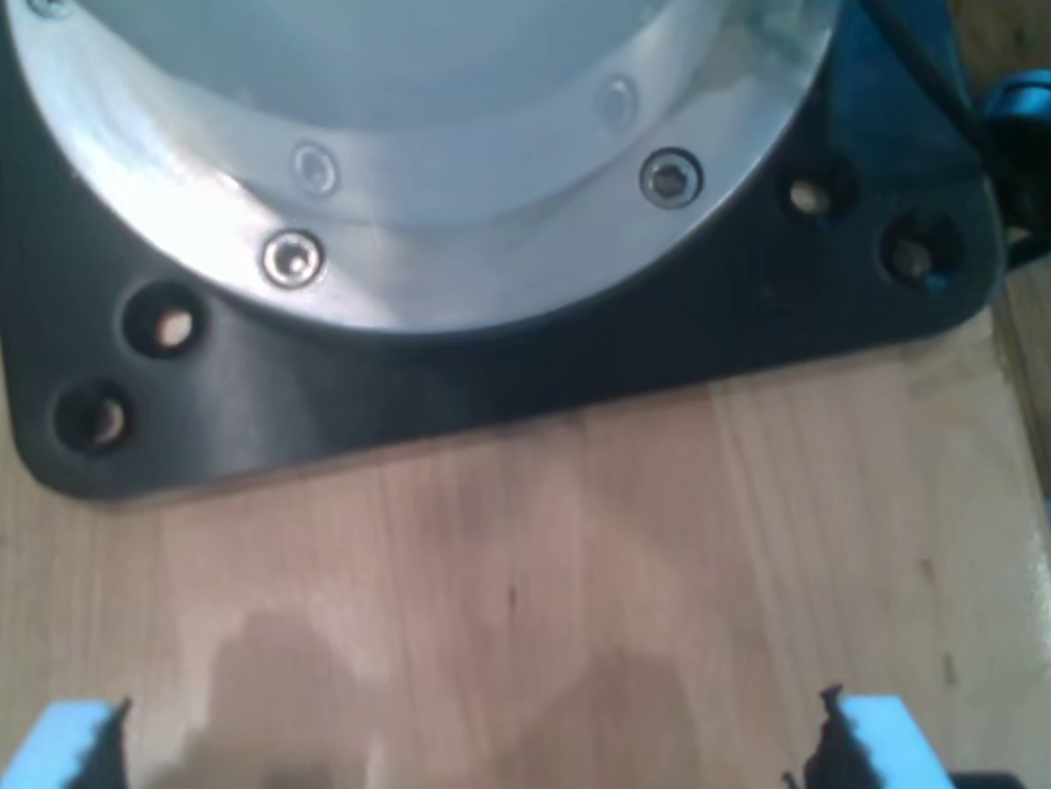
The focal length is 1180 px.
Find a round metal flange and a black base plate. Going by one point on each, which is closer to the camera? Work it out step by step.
Round metal flange: at (537, 218), depth ~ 13.7 cm
Black base plate: at (778, 286), depth ~ 17.1 cm
Depths: 13.7 < 17.1
Closer: round metal flange
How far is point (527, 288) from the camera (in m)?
0.158
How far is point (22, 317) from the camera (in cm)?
17.7
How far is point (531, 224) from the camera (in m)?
0.139
